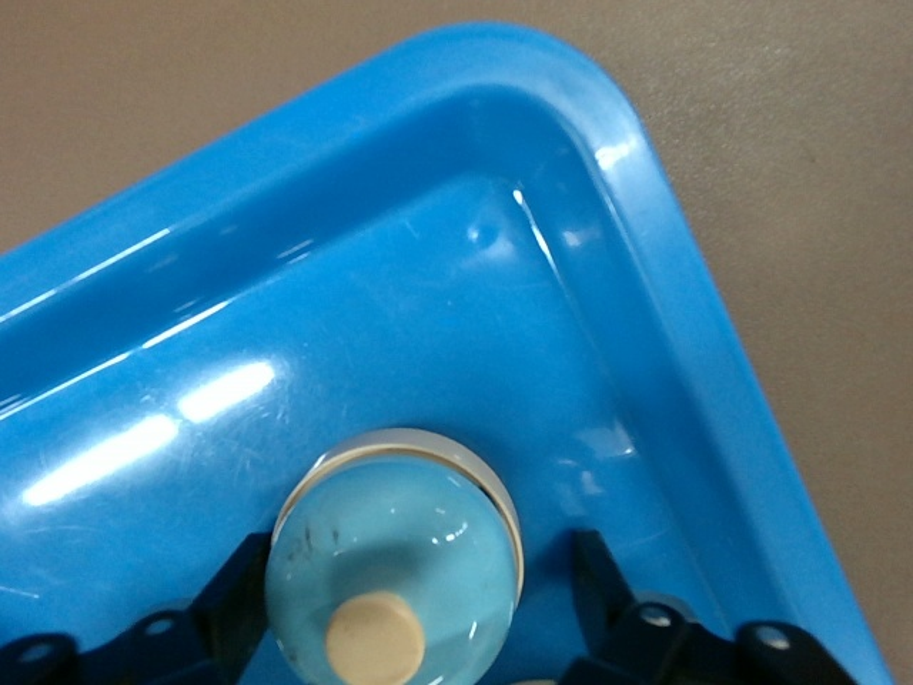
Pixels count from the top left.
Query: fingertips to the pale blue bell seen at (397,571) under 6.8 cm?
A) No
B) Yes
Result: B
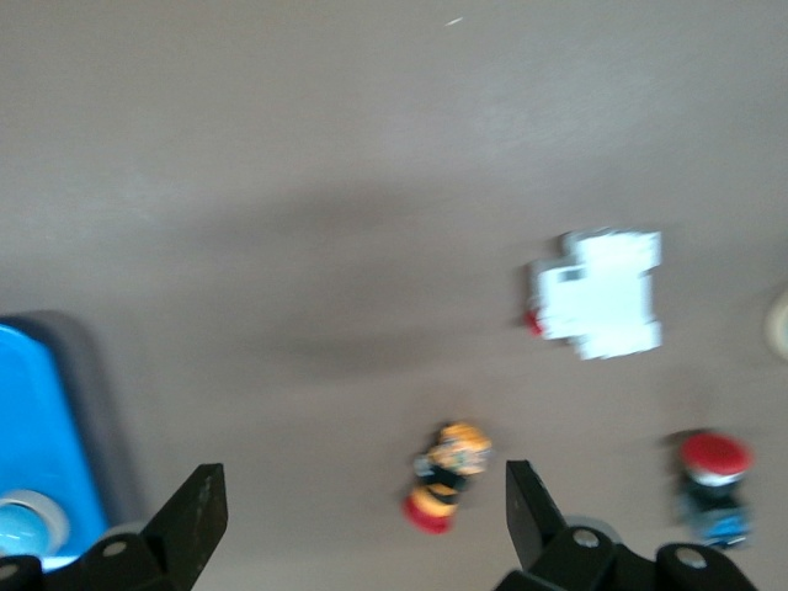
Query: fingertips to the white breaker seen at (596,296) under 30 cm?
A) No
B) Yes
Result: B
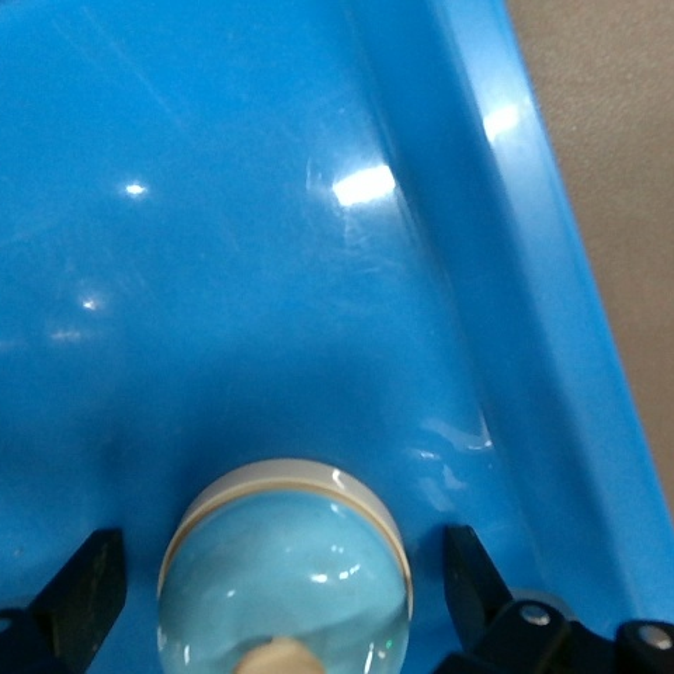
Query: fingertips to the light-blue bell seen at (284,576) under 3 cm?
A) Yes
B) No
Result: B
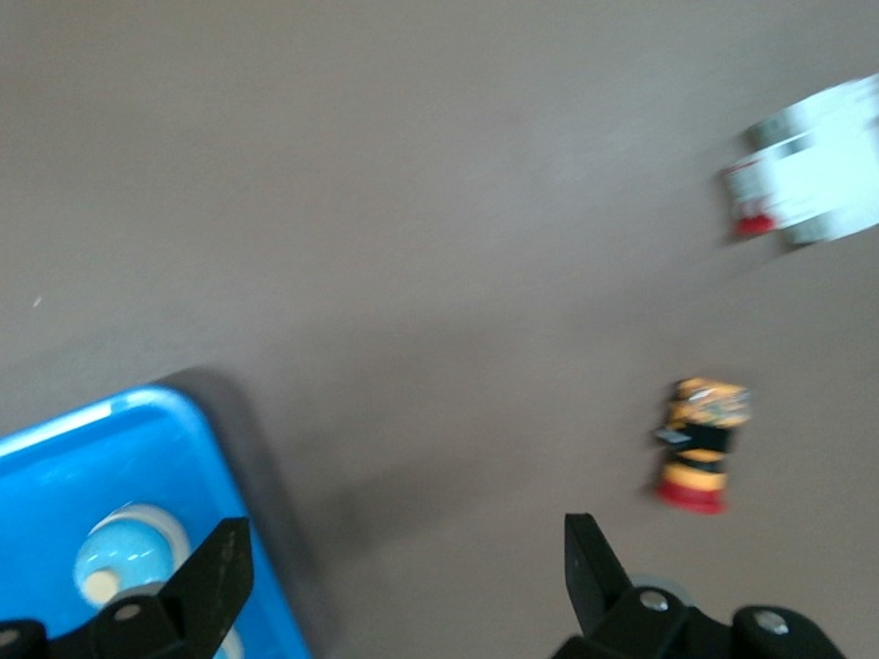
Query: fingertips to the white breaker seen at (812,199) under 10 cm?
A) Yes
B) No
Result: B
